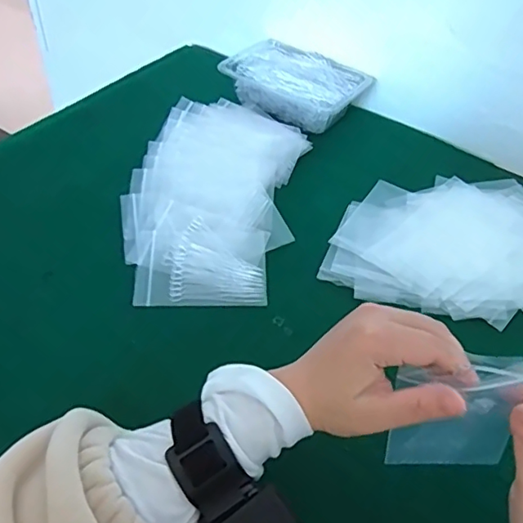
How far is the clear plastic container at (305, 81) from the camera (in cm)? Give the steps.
Opposite edges: (223, 60), (345, 112)
Actual size ≈ 18.0 cm
Apparent size = √((345 - 223)² + (112 - 60)²) = 133 px
Focal length ≈ 540 px
Distance from the camera = focal length · actual size / apparent size = 540 · 18.0 / 133 = 73.1 cm
